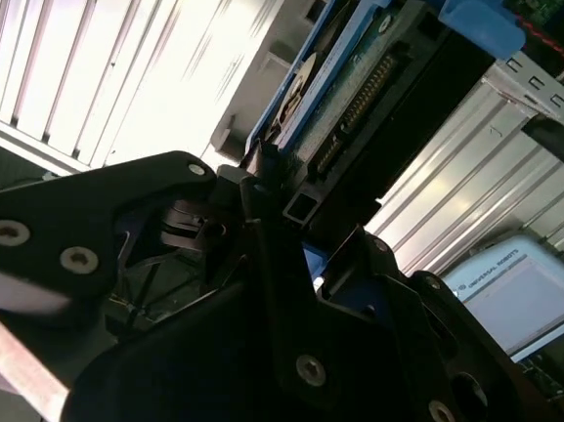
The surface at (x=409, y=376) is 0.404 m above the table.
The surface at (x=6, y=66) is 0.000 m above the table.
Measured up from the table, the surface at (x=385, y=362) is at 0.398 m.
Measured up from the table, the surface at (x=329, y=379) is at 0.410 m.
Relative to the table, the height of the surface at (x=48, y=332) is 0.408 m.
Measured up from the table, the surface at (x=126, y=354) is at 0.413 m.
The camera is 0.450 m above the table.
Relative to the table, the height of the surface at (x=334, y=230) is 0.350 m.
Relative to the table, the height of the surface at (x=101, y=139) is 0.000 m.
